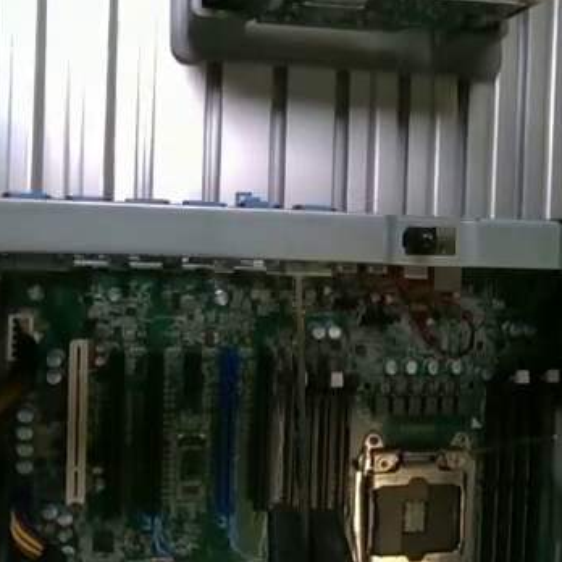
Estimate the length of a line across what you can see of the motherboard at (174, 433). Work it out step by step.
Physical size ~ 27.7 cm
Endpoints: (7, 441), (485, 421)
Size in pixels = sqrt((485 - 7)**2 + (441 - 421)**2) = 478 px
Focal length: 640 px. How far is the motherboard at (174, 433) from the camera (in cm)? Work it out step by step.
Depth = focal length * physical size / size in pixels = 640 * 27.7 / 478 = 37.1 cm
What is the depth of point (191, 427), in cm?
35.9
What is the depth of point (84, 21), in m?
0.36
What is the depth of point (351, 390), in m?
0.36
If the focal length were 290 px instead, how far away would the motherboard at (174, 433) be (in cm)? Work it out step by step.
Depth = focal length * physical size / size in pixels = 290 * 27.7 / 478 = 16.8 cm
